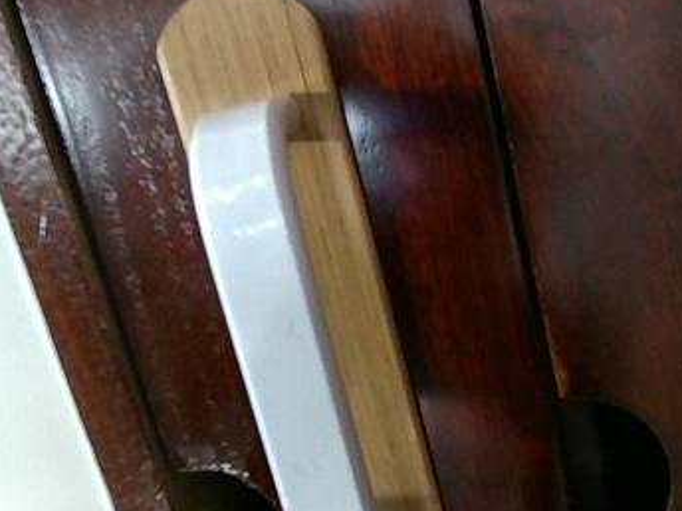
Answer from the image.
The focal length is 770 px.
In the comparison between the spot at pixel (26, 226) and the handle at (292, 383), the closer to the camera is the handle at (292, 383).
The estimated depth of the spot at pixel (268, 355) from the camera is 12.3 cm.
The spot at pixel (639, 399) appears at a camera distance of 14.9 cm.
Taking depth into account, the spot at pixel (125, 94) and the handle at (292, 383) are 6.5 cm apart.
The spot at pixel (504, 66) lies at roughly 13.8 cm from the camera.
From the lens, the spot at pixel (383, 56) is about 14.2 cm away.
